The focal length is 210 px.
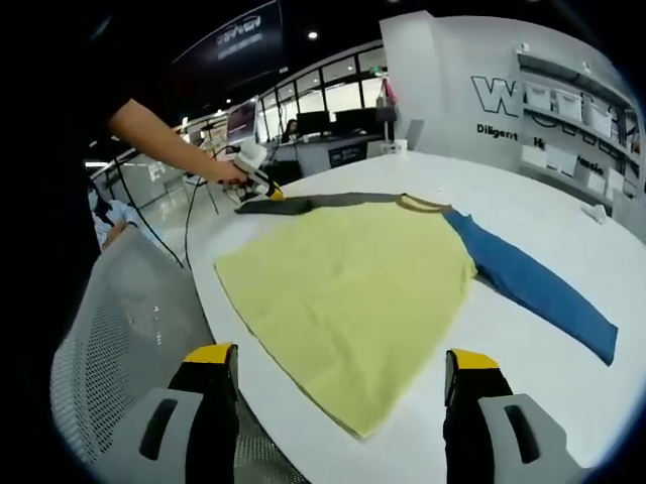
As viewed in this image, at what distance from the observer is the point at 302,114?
2.535 meters

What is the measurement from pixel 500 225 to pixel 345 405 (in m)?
0.426

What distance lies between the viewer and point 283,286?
0.282 meters

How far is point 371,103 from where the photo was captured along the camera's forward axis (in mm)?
3094

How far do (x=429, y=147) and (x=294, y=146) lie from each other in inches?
67.39

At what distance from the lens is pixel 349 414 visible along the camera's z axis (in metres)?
0.138

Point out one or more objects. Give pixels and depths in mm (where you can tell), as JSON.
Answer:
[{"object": "grey mesh chair", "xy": [111, 342]}, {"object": "blue sleeve", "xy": [534, 287]}, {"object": "tan collar", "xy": [423, 205], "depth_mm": 429}]

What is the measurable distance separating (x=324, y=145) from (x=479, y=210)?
206.9cm

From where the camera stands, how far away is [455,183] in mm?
566

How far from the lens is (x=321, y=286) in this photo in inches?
10.74

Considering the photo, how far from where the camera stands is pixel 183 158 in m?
0.360

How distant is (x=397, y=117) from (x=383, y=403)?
291.7cm

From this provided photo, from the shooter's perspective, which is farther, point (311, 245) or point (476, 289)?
point (311, 245)

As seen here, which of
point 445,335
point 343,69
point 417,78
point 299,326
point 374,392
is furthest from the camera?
point 343,69

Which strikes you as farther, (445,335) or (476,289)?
(476,289)

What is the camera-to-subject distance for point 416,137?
185.3 cm

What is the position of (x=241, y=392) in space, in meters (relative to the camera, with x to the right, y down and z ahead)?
(-0.091, 0.137, 0.160)

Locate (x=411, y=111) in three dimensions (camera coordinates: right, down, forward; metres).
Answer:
(0.948, -1.749, 2.115)
